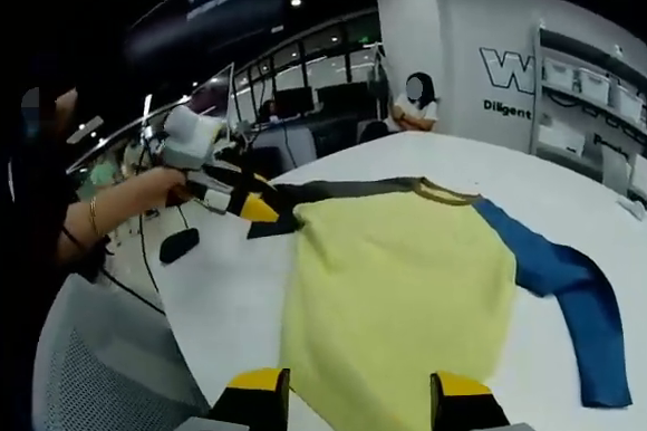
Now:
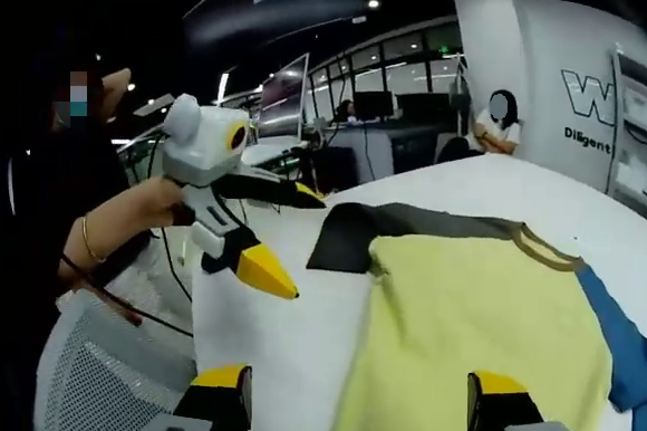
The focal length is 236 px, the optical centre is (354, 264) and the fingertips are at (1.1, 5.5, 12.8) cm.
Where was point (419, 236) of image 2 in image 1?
[333, 199]
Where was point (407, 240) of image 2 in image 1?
[323, 203]
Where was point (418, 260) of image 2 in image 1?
[334, 215]
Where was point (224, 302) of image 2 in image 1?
[185, 275]
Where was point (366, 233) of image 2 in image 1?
[291, 203]
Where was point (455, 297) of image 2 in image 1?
[365, 234]
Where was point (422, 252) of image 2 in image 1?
[337, 210]
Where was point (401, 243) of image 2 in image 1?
[318, 206]
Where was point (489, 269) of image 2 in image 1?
[395, 213]
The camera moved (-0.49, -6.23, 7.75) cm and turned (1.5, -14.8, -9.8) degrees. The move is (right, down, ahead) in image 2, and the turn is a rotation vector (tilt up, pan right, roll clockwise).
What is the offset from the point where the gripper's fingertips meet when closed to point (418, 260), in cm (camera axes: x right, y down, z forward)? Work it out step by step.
In image 1: (334, 215)
Lens distortion: small
Without the rotation = (334, 215) rotated by (-1.5, 14.8, 9.8) degrees = (403, 223)
Disparity in y = 223 - 260 = -37 px
Pixels from centre = 223 - 264 = -41 px
Depth = (focal length * move down - pixels from centre * move ahead) / disparity = (236 * (-6.23) - (-41) * 7.75) / (-37) = (-1470.28 - (-317.75)) / (-37) = -1152.53 / (-37) = 31.1 cm
Right of the camera: about 8.7 cm
Down from the camera: about -0.5 cm
Offset = (right, down, depth) - fingertips = (8.7, -0.5, 31.1) - (1.1, 5.5, 12.8) = (7.6, -6.0, 18.3) cm
Between the fingers? no
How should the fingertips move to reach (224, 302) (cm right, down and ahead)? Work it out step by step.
In image 1: (185, 275)
Lens distortion: too large to triangulate
Depth by eye: about 28.8 cm
Right of the camera: about -17.9 cm
Down from the camera: about 5.2 cm
Offset = (right, down, depth) - fingertips = (-17.9, 5.2, 28.8) - (1.1, 5.5, 12.8) = (-19.0, -0.3, 16.0) cm
Between the fingers? no
